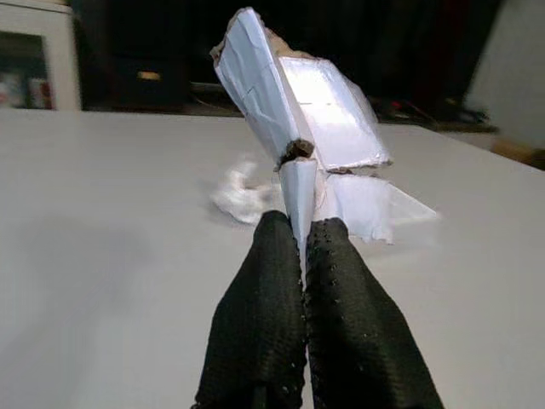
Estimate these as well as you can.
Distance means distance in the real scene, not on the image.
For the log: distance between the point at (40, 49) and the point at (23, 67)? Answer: Looks like 3.0 inches.
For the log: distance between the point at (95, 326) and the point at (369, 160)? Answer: Looks like 7.5 inches.
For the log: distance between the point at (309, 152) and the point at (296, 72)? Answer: Looks like 2.1 inches.
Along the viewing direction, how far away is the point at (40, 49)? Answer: Estimated at 33.9 inches.
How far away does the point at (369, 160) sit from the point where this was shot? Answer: It's about 5.3 inches away.
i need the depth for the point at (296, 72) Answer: It's about 5.5 inches away.
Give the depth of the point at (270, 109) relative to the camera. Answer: Around 4.4 inches.
